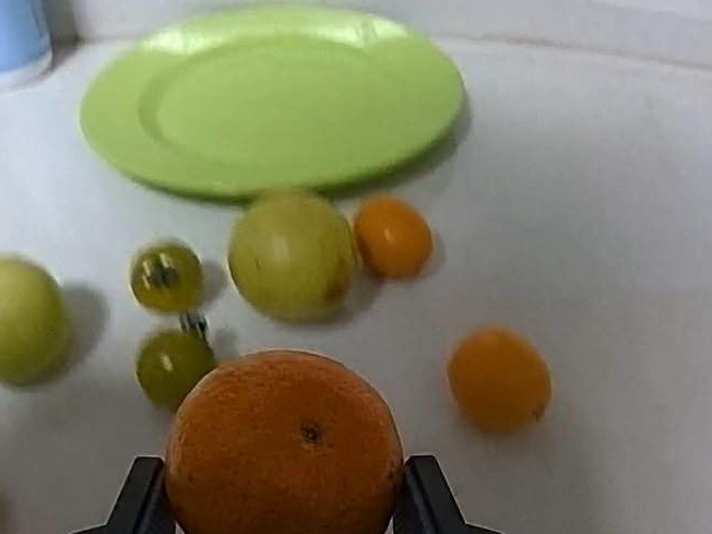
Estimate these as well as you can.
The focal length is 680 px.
Prompt: Is the green plate near (274, 98) farther from or closer to the camera than the yellow-green fruit near (292, 253)? State which.
Response: Farther.

Prompt: Is the green plate near (274, 98) a place that the pale green fruit near (9, 316) reaches by moving closer to the camera or farther from the camera?
Response: Farther.

Prompt: From the camera's view, to reach the small orange fruit near (393, 235), which way must the green plate near (274, 98) travel horizontally?
Response: Right.

Prompt: quick one: does the pale green fruit near (9, 316) move right or left to get to the yellow-green fruit near (292, 253)?
Response: Right.

Prompt: So to get the green plate near (274, 98) to the small orange fruit near (393, 235), are we moving it closer to the camera or farther from the camera?
Response: Closer.

Prompt: Based on the photo, is the yellow-green fruit near (292, 253) narrow enough to grip with fingers that open to 30 millimeters? Write 1 for yes and 0 for no.
Response: 0

Prompt: Which is it in the photo: is the green plate near (274, 98) up or down from the pale green fruit near (9, 316)?
Response: Up.

Prompt: can you tell me if the small orange fruit near (393, 235) is down or up from the green plate near (274, 98) in the picture?
Response: Down.

